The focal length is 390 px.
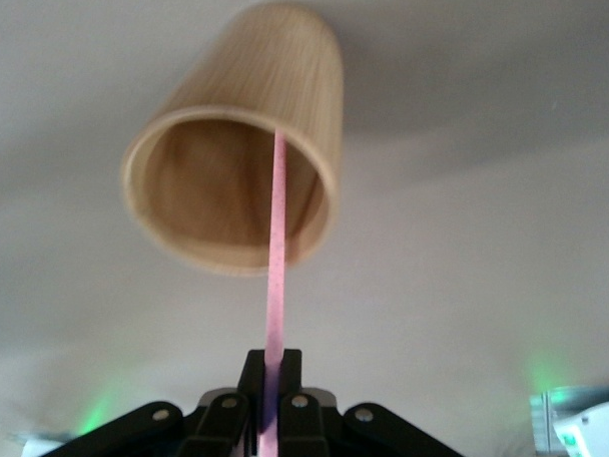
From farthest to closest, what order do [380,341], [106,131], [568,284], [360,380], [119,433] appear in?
[360,380] → [380,341] → [568,284] → [106,131] → [119,433]

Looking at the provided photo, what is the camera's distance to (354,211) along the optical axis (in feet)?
1.000

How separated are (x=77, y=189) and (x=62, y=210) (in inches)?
1.35

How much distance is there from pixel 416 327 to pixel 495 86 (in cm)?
25.6

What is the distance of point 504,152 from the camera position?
259 millimetres

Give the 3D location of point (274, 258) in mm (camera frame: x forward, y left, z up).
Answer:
(161, 12, -12)

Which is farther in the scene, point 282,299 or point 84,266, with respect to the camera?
point 84,266

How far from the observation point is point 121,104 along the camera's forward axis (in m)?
0.258

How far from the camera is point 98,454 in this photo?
0.305 ft

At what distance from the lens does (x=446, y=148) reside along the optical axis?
0.261m

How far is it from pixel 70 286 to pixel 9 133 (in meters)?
0.186

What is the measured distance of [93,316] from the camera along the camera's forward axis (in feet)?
1.468

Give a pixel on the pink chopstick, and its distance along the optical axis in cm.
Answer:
(276, 250), 16.3 cm

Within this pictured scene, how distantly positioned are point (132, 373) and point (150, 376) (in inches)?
1.04

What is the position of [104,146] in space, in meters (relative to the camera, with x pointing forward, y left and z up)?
(0.283, 0.147, 0.060)

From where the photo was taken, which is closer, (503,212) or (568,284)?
(503,212)

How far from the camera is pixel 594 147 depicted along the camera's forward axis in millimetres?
250

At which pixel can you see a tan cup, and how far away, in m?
(269, 91), 0.146 m

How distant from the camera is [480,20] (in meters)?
0.206
